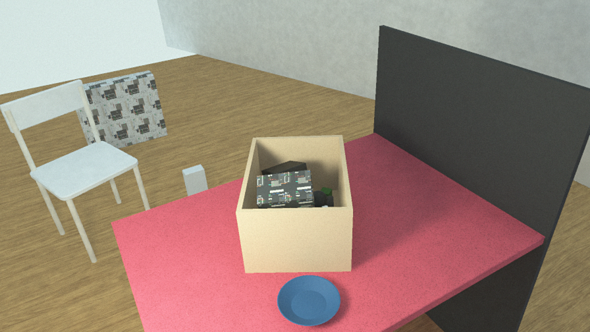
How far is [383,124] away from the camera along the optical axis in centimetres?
180.2

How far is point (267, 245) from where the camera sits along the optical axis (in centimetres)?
115.0

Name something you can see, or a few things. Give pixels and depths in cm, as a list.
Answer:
- box [285,190]: 117.6 cm
- plate [308,300]: 111.1 cm
- ball [319,199]: 132.1 cm

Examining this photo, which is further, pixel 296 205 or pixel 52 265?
pixel 52 265

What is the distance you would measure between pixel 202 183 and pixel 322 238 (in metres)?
1.711

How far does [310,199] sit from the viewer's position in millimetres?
1156

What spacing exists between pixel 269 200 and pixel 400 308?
0.439 m

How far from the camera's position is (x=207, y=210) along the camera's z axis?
1462 millimetres

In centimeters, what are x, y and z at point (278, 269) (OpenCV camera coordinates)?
(-4.6, 29.3, 119.9)

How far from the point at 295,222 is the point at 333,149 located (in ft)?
1.326

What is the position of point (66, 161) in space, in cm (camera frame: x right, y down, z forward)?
(-128.5, -2.8, 238.9)

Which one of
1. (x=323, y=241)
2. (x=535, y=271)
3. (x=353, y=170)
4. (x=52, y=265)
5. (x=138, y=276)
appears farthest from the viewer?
(x=52, y=265)

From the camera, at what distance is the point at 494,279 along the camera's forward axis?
4.950 ft

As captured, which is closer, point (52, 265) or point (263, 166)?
point (263, 166)

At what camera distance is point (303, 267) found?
46.88 inches

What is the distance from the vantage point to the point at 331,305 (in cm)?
108.7

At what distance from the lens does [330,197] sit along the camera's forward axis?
4.540 feet

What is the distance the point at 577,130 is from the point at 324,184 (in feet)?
2.505
